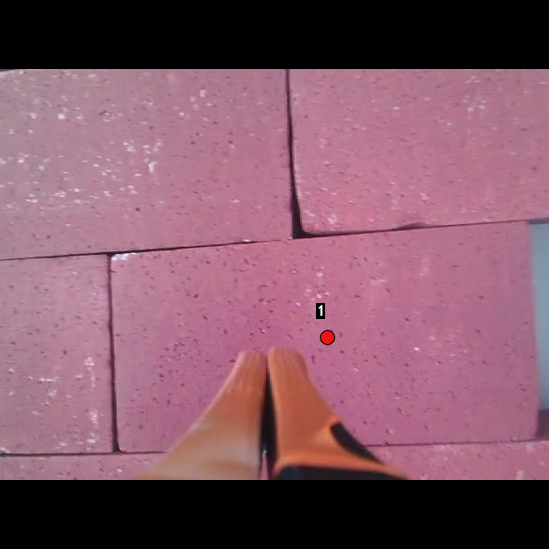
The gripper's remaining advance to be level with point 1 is 4.8 in.
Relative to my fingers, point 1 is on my right.
